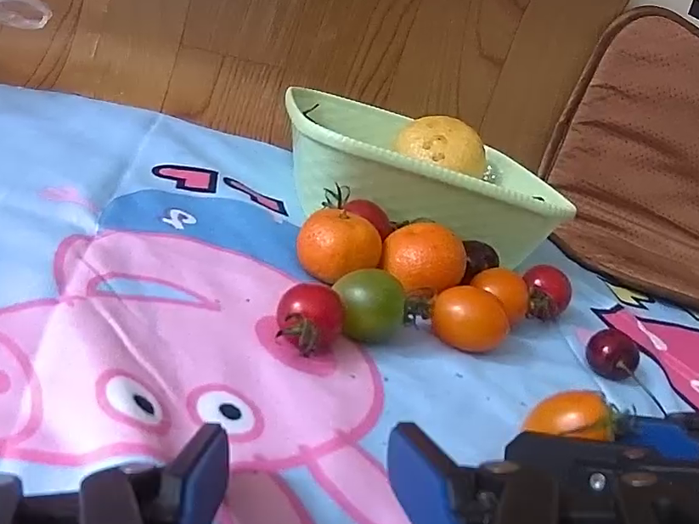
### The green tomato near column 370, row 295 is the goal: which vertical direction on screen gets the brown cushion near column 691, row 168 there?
down

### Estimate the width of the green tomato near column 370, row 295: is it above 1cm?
Yes.

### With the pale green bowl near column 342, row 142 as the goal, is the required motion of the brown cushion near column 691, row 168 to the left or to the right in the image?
left

